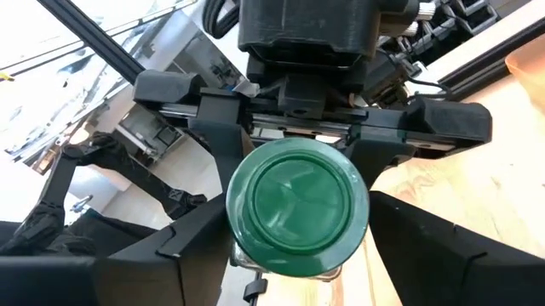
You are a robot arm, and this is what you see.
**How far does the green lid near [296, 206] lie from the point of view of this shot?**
About 8 centimetres

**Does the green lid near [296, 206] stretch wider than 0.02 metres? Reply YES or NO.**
YES

